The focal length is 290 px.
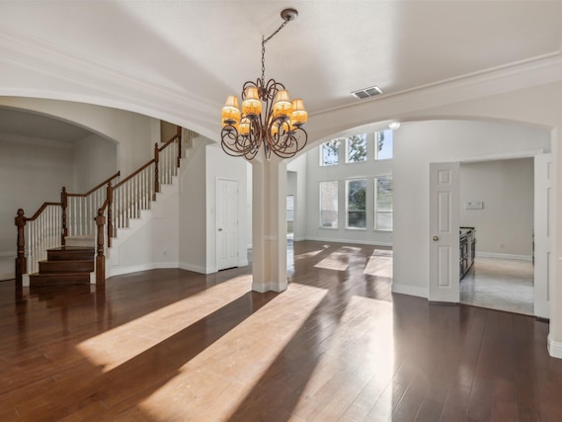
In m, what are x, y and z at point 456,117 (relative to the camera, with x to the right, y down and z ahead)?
(2.13, -1.14, 3.62)

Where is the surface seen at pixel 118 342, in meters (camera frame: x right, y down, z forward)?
(-1.82, 1.46, 3.14)

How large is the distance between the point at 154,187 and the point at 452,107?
20.5ft

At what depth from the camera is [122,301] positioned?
4.50 m

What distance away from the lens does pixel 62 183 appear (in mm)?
9006

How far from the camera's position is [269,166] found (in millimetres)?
5155

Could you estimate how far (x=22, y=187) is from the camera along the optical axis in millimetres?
8242

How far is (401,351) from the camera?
10.0ft

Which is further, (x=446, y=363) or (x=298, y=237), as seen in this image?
(x=298, y=237)

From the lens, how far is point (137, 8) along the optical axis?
216cm

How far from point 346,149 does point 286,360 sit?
10.4m

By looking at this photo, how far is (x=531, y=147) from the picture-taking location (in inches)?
172

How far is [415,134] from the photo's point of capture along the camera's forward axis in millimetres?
5041

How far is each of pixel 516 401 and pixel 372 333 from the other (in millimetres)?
1380

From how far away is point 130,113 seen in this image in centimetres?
732

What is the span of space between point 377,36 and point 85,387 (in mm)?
3885

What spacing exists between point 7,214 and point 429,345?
1070 centimetres

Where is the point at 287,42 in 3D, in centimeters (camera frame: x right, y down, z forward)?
(6, -154, 264)

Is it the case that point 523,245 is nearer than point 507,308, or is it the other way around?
point 507,308

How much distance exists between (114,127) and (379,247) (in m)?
9.12

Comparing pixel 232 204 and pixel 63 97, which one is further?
pixel 232 204

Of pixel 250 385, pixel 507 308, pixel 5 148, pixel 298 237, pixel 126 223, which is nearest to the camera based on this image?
pixel 250 385

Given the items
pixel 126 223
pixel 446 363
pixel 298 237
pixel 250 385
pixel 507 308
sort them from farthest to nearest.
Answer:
pixel 298 237 → pixel 126 223 → pixel 507 308 → pixel 446 363 → pixel 250 385
